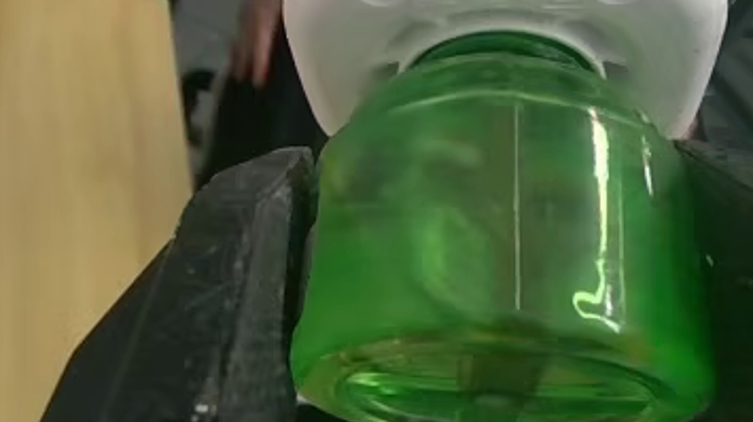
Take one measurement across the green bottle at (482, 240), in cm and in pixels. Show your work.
Real size: about 3.8 cm
Edge pixels: (314, 240), (692, 240)
Apparent size = 692 - 314 = 378 px
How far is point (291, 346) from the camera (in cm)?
8.0
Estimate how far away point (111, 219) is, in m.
0.424
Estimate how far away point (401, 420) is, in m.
0.090
